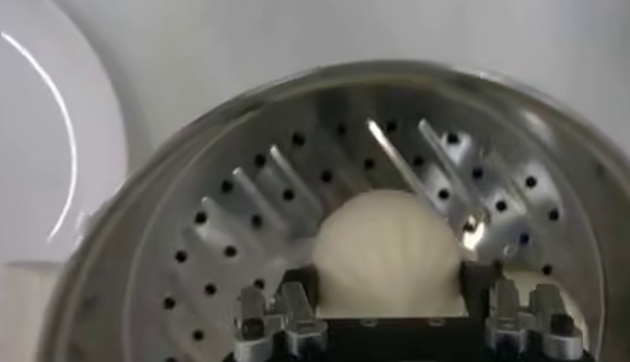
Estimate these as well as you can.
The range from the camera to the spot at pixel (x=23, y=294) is 0.219 meters.
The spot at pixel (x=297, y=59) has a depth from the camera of 0.394 meters.
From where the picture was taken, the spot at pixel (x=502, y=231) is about 0.268 meters away.
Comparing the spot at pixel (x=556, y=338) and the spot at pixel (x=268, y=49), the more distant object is the spot at pixel (x=268, y=49).
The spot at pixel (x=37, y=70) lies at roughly 0.392 meters from the camera.
